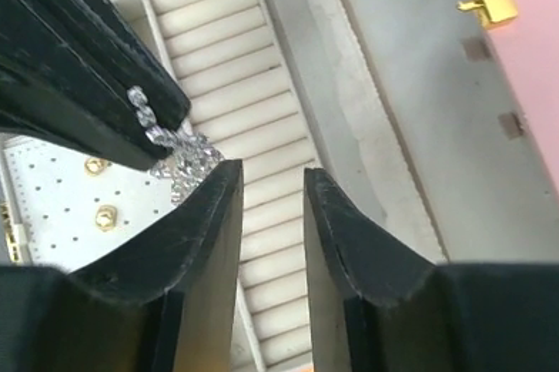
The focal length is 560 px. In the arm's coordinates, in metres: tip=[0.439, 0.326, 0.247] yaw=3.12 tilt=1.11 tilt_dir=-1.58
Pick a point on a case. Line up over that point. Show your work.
Case: at (394, 40)
Going straight down, the gripper lands at: (279, 212)
Offset right in the image ≈ 0.048 m
Offset up in the image ≈ 0.066 m
Image right, in the arm's axes = (cos(yaw), sin(yaw)) = (cos(3.12), sin(3.12)) = (-1.000, 0.022)
Image up, in the arm's axes = (-sin(yaw), cos(yaw)) = (-0.022, -1.000)
Move = offset right × image right + offset up × image up = 0.048 × (-1.000, 0.022) + 0.066 × (-0.022, -1.000) = (-0.049, -0.065) m
New position = tip + move = (0.439, 0.326) + (-0.049, -0.065) = (0.390, 0.261) m
Length of the move = √((-0.049)² + (-0.065)²) = 0.081 m
Lined up before the move (within 0.02 m)? 0.081 ≥ 0.02, so no
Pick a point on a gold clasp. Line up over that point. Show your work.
Gold clasp: at (492, 2)
Going straight down, the gripper lands at: (279, 212)
Offset right in the image ≈ 0.053 m
Offset up in the image ≈ 0.040 m
Image right, in the arm's axes = (cos(yaw), sin(yaw)) = (cos(3.12), sin(3.12)) = (-1.000, 0.022)
Image up, in the arm's axes = (-sin(yaw), cos(yaw)) = (-0.022, -1.000)
Move = offset right × image right + offset up × image up = 0.053 × (-1.000, 0.022) + 0.040 × (-0.022, -1.000) = (-0.054, -0.039) m
New position = tip + move = (0.439, 0.326) + (-0.054, -0.039) = (0.385, 0.287) m
Length of the move = √((-0.054)² + (-0.039)²) = 0.067 m
Lined up before the move (within 0.02 m)? 0.067 ≥ 0.02, so no
